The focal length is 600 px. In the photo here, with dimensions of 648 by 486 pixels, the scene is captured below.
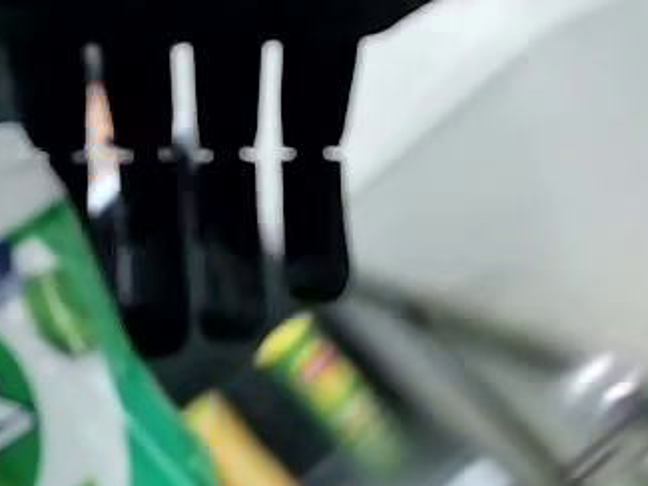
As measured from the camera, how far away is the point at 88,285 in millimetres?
80

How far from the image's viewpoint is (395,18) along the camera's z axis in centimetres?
8.0

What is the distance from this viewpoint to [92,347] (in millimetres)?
80

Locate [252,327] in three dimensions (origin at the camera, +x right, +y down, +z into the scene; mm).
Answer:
(-14, 16, 114)

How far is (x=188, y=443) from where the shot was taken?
0.09 metres

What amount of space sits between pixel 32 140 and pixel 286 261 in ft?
0.17

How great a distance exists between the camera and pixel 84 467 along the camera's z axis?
0.266 ft

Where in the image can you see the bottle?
(38, 419)

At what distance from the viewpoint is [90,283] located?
80 millimetres

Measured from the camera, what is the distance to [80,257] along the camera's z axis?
79mm

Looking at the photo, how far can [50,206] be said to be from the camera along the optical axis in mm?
77

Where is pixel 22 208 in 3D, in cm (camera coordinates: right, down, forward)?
(-4.0, -0.4, 7.4)
